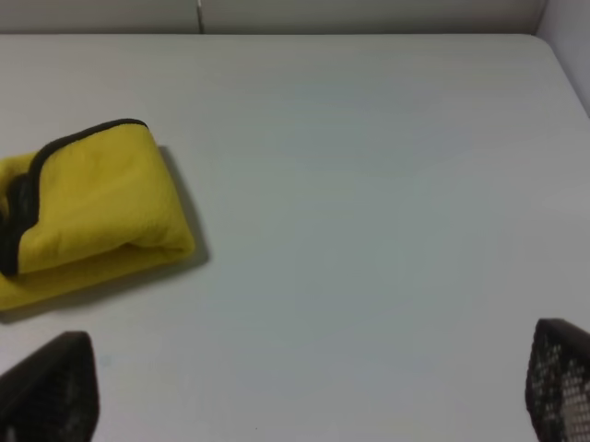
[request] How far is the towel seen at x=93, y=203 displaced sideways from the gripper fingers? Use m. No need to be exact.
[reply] left: 0.15 m
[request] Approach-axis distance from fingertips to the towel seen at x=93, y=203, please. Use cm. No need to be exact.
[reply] 31 cm
